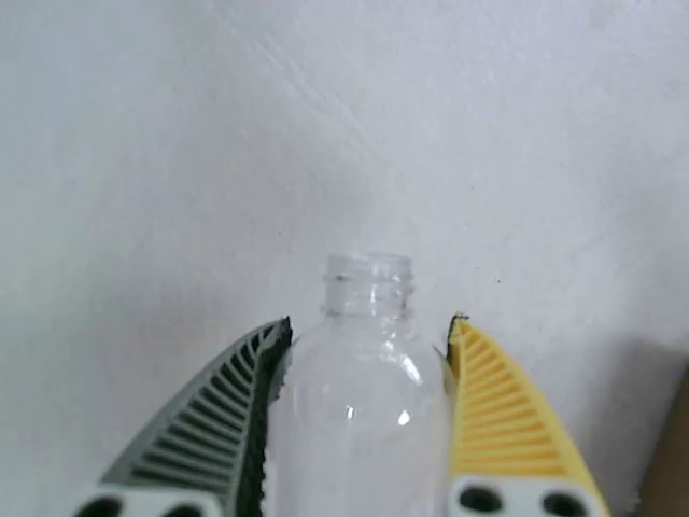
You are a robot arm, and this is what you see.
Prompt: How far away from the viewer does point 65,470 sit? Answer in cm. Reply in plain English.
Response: Point 65,470 lies at roughly 19 cm from the camera.

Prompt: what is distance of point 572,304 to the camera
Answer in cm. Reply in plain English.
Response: From the look of it, point 572,304 is 21 cm from the camera.

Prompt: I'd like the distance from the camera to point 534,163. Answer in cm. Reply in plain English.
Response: Seen from the camera, point 534,163 lies at a depth of 22 cm.

